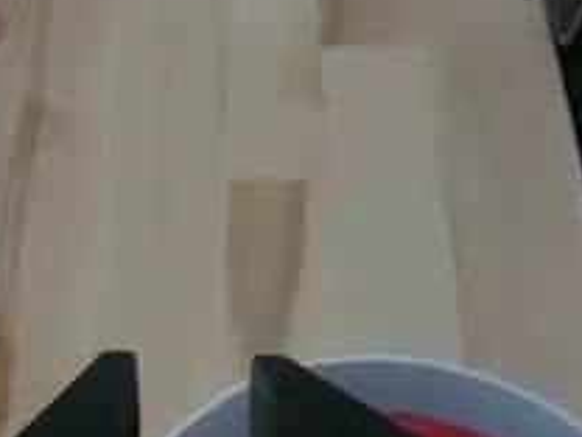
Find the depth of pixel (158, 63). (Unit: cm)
~41.2 cm

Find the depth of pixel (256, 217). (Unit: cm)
~37.0 cm

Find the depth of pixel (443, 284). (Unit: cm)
~35.6 cm

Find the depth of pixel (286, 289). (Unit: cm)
~35.4 cm

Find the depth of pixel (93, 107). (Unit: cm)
~39.8 cm

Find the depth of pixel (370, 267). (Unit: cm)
~35.9 cm

